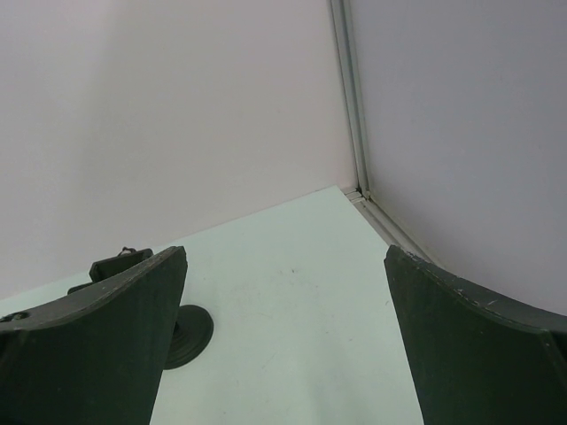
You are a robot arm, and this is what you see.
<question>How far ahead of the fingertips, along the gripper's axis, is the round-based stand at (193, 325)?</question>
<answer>Roughly 12.5 cm ahead of the tips.</answer>
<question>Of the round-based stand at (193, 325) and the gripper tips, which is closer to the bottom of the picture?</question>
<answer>The round-based stand at (193, 325) is closer to the bottom edge than the gripper tips.</answer>
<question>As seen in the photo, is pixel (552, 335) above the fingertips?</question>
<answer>Nope.</answer>
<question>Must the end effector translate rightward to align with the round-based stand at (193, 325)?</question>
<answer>nope</answer>
